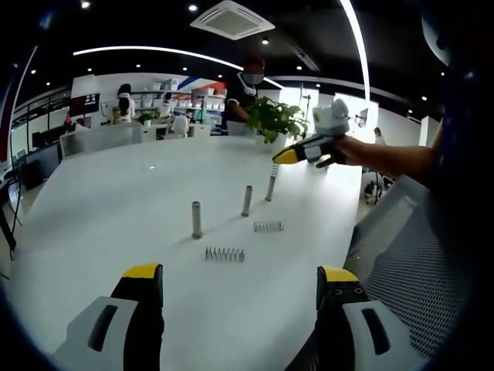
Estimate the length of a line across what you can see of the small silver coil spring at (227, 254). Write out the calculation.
Physical size ≈ 5.3 cm
Edges: (205, 253), (244, 255)
Size in the image = √((244 − 205)² + (255 − 253)²) = 39 px
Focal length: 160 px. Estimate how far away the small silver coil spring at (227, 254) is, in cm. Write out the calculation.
Distance = focal length × physical size ÷ size in the image = 160 × 5.3 ÷ 39 = 21.7 cm
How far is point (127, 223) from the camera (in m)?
0.228
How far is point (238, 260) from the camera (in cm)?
20.5
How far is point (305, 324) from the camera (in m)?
0.120
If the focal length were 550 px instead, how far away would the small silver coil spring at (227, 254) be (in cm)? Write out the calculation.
Distance = focal length × physical size ÷ size in the image = 550 × 5.3 ÷ 39 = 74.7 cm
